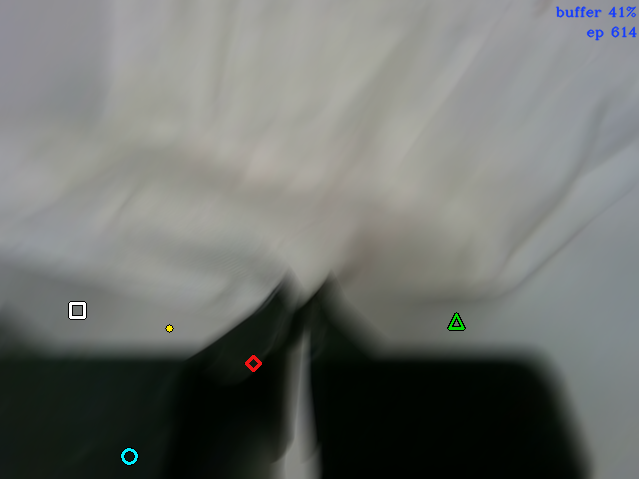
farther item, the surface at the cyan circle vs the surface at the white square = the surface at the white square
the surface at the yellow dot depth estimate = 16 inches
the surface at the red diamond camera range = 3 inches
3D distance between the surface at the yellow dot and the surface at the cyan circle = 16 inches
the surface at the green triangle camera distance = 11 inches
